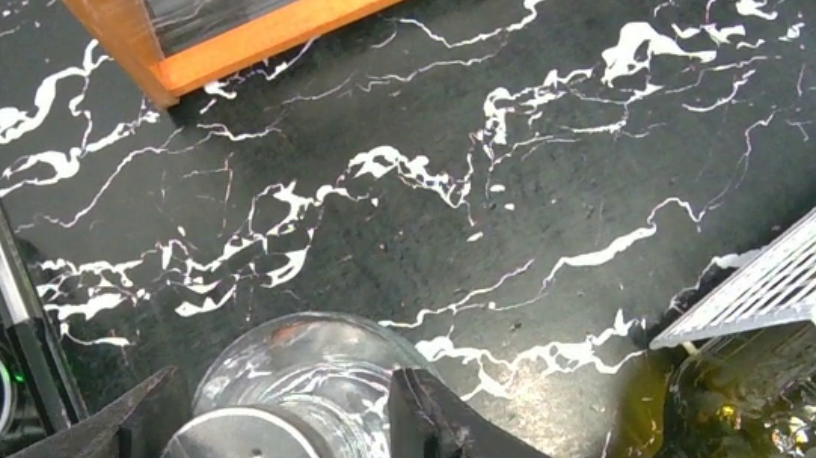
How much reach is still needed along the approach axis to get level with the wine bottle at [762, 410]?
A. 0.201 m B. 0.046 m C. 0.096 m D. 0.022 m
B. 0.046 m

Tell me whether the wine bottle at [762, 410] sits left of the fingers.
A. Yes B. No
B. No

